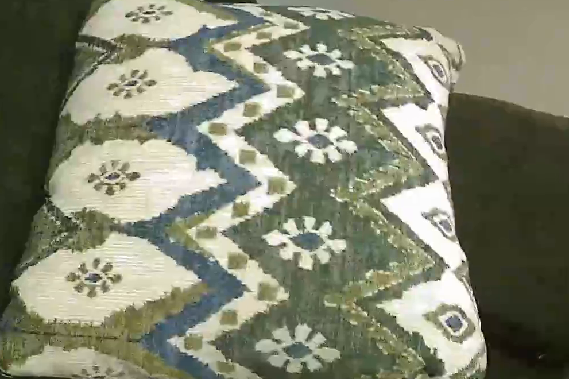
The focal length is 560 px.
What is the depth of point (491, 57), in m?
1.528
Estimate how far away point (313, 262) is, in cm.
41.1
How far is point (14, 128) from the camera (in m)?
0.523
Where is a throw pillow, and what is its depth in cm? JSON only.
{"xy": [244, 197], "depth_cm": 41.7}
